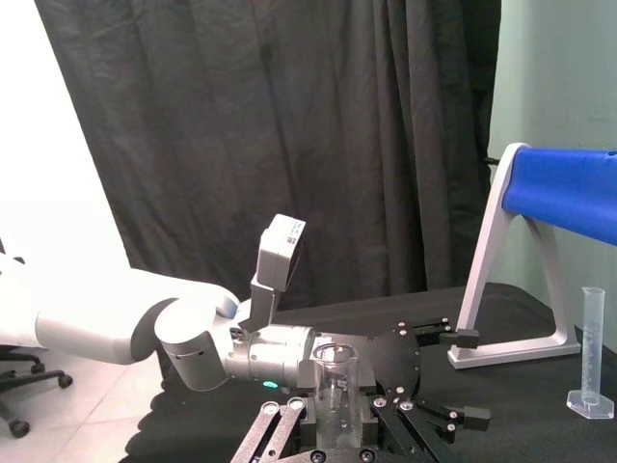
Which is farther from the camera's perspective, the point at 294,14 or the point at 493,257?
the point at 294,14

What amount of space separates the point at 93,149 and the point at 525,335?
1.32 metres

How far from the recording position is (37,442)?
5.182ft

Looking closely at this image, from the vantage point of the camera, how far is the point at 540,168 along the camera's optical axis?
1.250 feet

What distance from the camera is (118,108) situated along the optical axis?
1.20m

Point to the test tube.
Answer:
[334,395]

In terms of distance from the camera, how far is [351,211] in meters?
1.14

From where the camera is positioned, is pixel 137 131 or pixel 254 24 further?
pixel 137 131

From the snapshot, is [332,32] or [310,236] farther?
[310,236]

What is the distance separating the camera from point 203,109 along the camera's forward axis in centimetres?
115.7

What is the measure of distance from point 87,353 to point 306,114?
2.962 feet

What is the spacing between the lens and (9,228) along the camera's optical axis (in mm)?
2111

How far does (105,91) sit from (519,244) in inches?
54.85

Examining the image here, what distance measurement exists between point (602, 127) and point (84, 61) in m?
1.41

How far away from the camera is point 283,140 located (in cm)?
114.9

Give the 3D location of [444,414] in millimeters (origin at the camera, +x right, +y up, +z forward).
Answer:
(100, -133, 283)

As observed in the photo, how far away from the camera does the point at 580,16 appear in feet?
2.61

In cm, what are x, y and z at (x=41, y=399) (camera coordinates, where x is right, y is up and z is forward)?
(-133.4, -80.1, 185.5)
